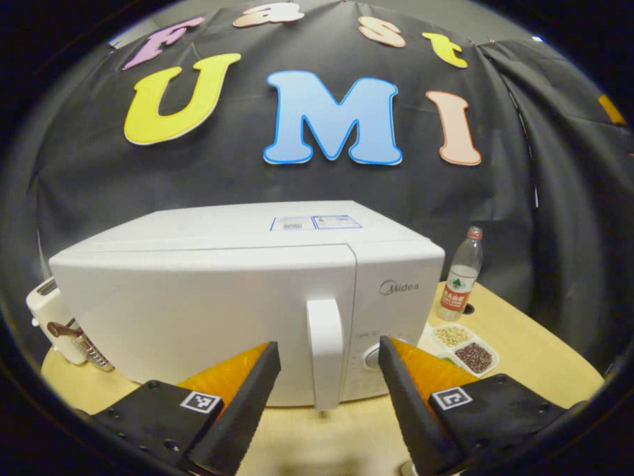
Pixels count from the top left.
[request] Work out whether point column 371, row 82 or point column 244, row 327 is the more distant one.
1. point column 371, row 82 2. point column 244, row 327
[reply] 1.
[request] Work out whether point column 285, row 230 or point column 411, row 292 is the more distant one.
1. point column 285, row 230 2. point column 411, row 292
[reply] 1.
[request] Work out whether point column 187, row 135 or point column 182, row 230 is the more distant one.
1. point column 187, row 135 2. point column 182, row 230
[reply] 1.
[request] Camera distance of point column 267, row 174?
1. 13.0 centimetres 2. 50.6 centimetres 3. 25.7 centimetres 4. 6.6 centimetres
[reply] 2.
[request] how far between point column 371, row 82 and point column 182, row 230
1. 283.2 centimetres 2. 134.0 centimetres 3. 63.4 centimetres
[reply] 3.
